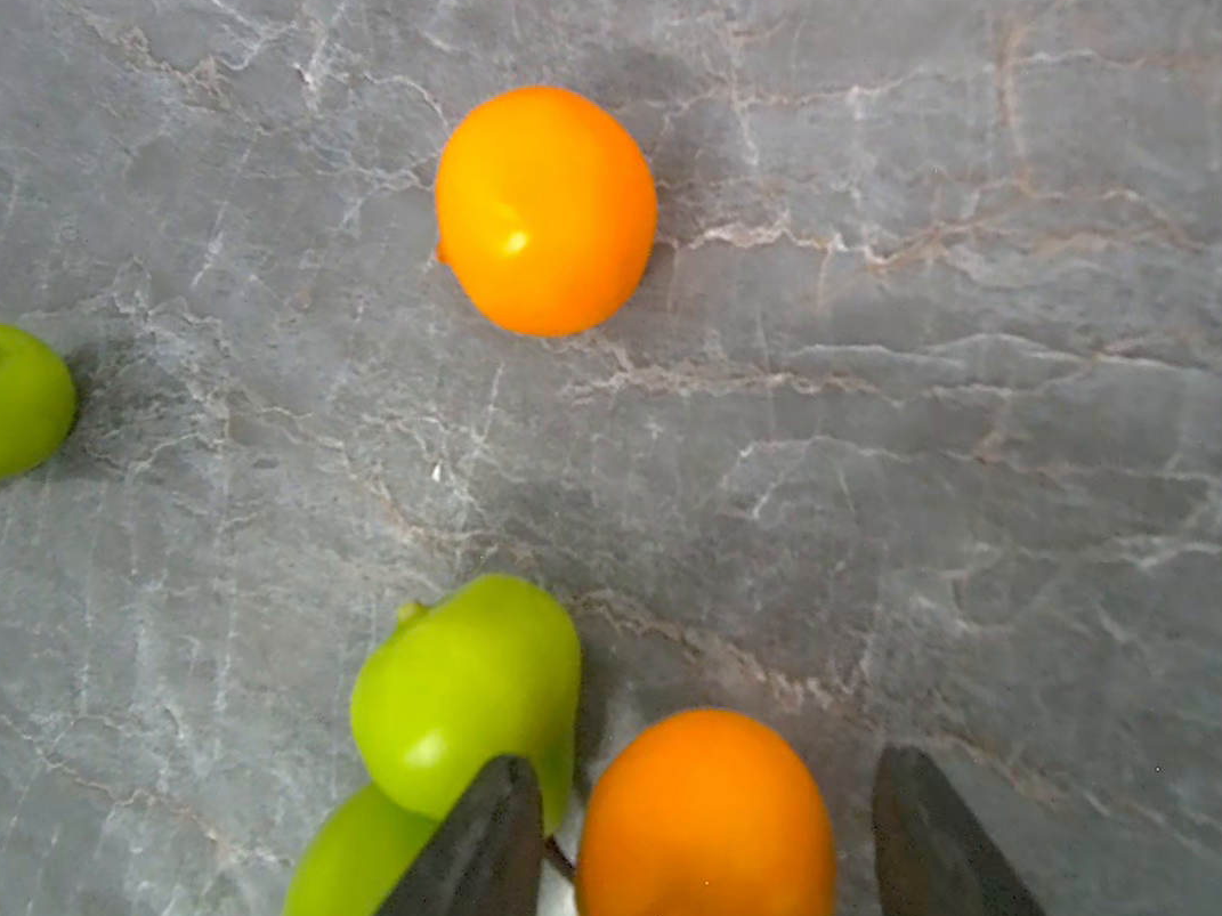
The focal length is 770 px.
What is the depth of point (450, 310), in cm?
13.7
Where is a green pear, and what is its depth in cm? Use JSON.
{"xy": [471, 682], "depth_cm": 10.0}
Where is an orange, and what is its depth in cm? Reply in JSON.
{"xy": [707, 834], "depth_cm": 8.7}
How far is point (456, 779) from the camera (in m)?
0.100
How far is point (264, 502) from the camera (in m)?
0.144
